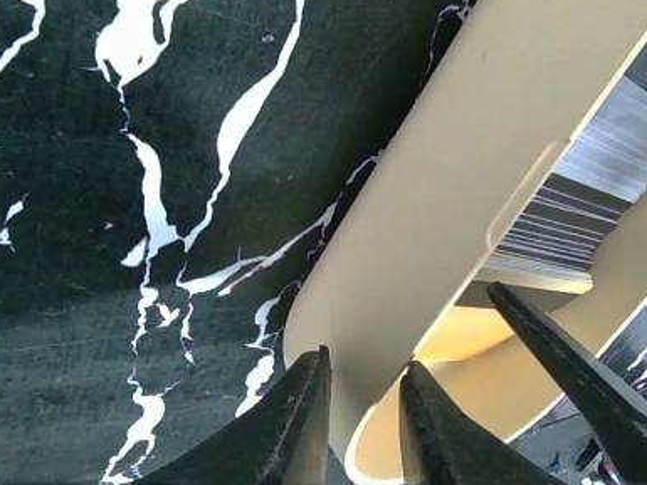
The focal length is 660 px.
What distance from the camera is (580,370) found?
0.448ft

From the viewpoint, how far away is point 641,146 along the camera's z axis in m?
0.18

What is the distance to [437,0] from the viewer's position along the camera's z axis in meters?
0.14

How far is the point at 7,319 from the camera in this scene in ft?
0.45

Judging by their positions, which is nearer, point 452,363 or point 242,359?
point 242,359

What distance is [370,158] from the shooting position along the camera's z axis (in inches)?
6.33

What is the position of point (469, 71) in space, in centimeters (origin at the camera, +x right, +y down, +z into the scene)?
(3.0, -3.5, 13.4)

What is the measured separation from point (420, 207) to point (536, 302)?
0.08 metres

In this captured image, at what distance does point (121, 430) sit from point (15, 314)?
0.06 m

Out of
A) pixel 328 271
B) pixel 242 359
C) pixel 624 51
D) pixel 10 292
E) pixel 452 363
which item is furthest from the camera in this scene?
pixel 452 363

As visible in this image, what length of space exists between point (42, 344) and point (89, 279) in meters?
0.02

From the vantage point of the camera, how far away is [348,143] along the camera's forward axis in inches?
6.07

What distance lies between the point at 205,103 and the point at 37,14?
0.109ft

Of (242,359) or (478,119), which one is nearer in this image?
(478,119)

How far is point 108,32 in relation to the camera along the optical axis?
11.1 cm

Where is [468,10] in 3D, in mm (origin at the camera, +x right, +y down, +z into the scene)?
(32, -51, 146)

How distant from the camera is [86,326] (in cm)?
14.8

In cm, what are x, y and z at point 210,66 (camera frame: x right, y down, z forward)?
(-2.0, -3.2, 12.4)

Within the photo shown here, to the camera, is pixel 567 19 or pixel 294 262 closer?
pixel 567 19

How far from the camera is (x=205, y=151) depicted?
0.444 feet

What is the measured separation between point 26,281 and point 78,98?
0.132 ft

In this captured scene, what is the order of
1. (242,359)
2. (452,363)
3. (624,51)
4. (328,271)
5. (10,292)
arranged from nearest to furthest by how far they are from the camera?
(624,51) < (10,292) < (328,271) < (242,359) < (452,363)

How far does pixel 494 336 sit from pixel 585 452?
1.103 ft
